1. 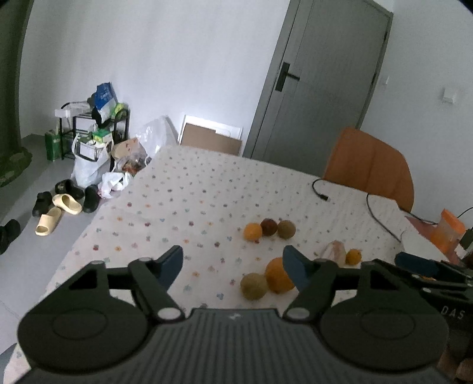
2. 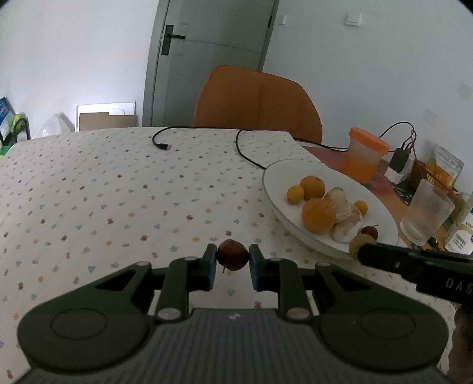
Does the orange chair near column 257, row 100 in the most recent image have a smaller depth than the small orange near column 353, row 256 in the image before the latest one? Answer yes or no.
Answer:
No
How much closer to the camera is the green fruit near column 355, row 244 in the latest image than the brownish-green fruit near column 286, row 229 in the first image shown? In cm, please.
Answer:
14 cm
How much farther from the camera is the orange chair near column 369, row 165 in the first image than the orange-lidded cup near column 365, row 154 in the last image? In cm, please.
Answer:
35 cm
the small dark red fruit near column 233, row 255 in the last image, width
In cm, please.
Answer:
About 2 cm
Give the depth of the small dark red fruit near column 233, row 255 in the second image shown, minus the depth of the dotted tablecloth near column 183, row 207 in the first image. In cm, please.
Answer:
-17 cm
